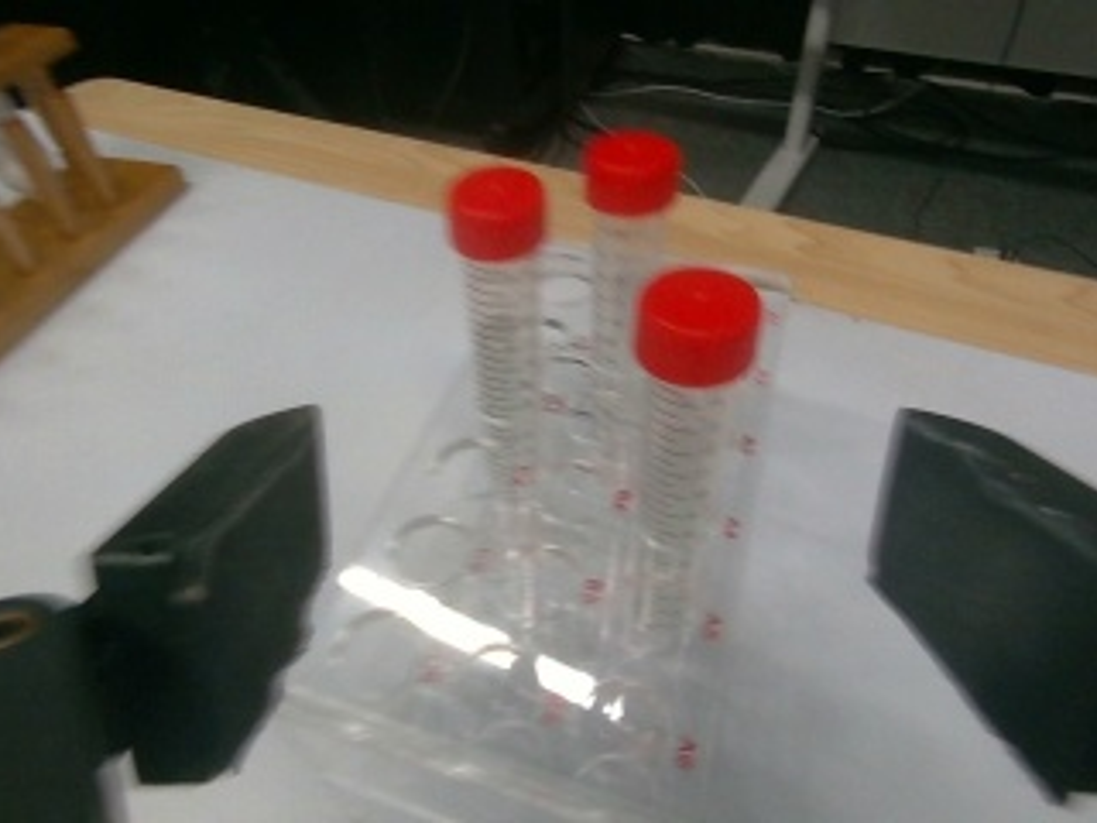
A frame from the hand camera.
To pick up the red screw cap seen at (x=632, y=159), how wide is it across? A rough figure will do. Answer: 2 cm
